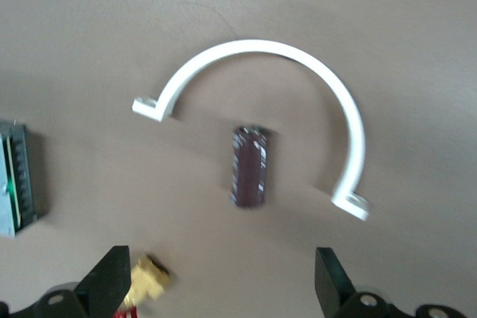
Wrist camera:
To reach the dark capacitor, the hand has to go right.
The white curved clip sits 0.141 m from the gripper's fingertips.
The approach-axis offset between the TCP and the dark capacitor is 0.082 m.
